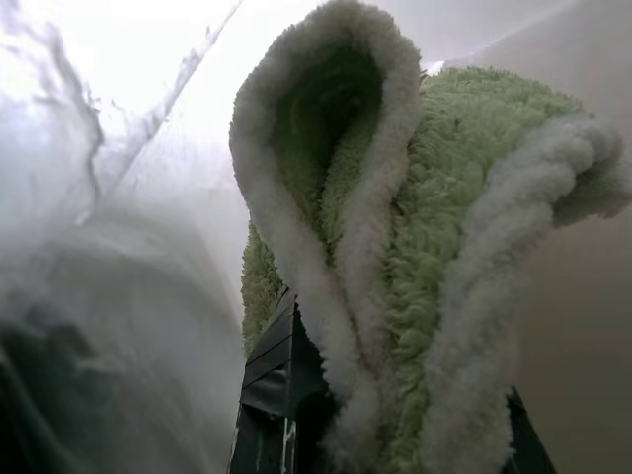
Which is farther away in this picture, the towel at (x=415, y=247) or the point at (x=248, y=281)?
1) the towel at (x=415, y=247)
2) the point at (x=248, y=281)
2)
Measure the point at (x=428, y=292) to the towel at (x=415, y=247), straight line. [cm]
0.7 centimeters.
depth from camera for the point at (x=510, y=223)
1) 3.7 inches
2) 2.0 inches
2)
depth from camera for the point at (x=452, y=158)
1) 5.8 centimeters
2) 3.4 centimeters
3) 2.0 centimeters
1)
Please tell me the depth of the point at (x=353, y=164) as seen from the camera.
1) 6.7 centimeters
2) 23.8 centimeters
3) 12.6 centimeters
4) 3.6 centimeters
1)
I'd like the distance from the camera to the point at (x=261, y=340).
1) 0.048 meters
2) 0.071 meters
2)
